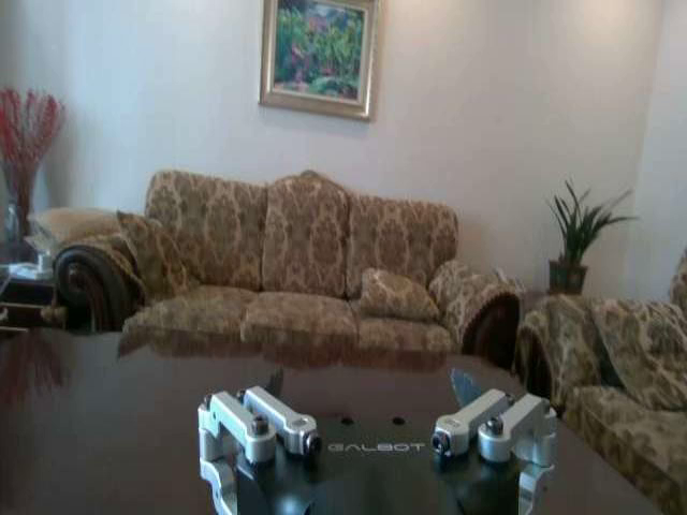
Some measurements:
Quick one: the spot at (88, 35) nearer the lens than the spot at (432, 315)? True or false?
False
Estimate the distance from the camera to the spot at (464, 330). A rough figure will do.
1.8 m, roughly.
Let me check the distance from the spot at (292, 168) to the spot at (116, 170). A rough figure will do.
I'd say 1.2 m.
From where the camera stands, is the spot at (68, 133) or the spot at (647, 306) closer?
Closer: the spot at (647, 306)
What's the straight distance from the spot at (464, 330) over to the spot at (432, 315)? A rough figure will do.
It comes to 0.2 m.
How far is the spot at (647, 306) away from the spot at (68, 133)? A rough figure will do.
The distance is about 3.4 m.
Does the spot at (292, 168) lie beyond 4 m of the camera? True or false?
False
